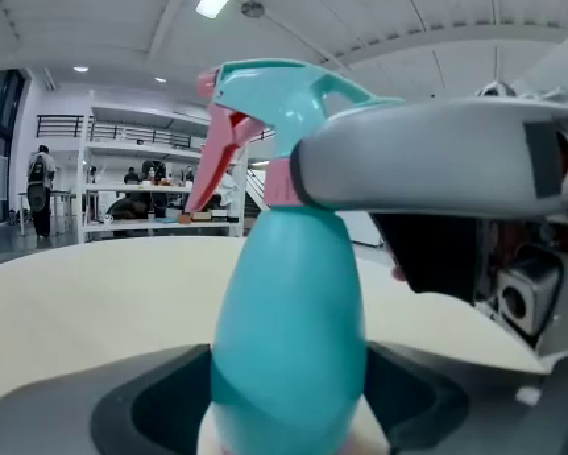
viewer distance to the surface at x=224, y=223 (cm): 254
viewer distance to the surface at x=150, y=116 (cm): 189
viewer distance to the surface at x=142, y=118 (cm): 190
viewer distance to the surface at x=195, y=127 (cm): 233
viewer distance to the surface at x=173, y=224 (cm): 216
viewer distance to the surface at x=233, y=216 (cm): 267
